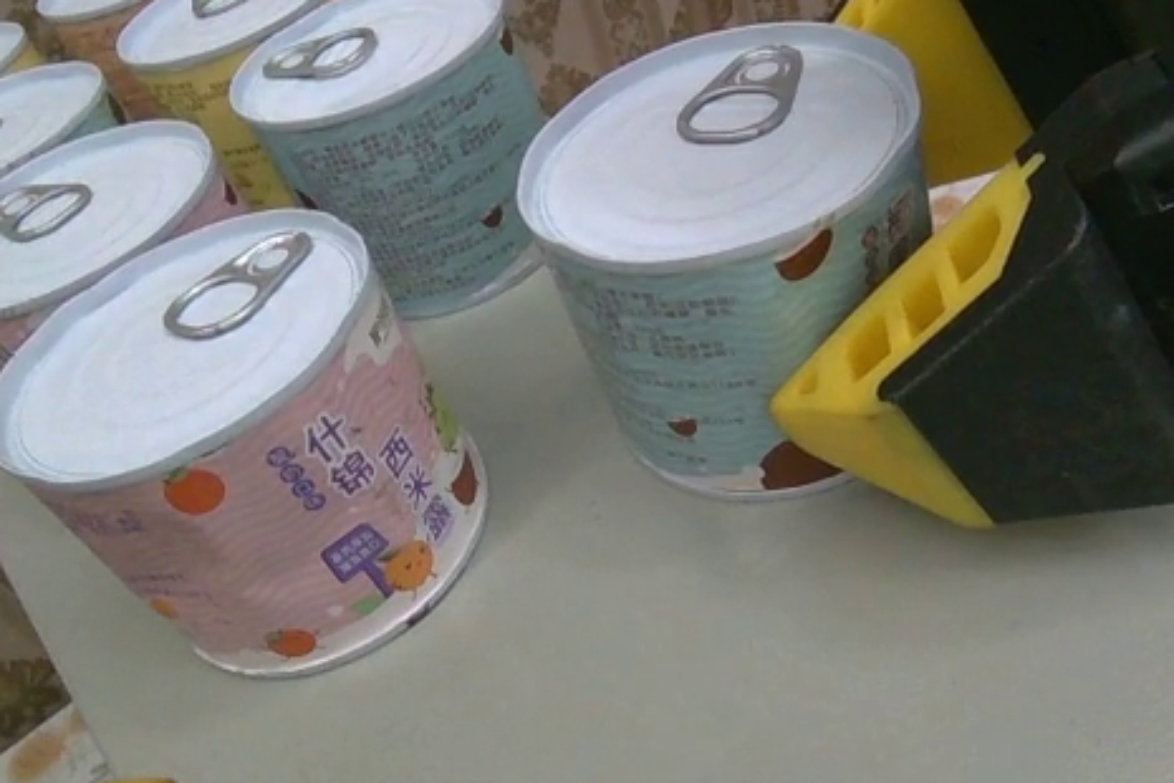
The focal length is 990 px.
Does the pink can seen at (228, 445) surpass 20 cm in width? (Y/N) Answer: N
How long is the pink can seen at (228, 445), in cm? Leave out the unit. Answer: 9.5
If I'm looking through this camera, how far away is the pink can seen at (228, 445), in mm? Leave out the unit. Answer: 160
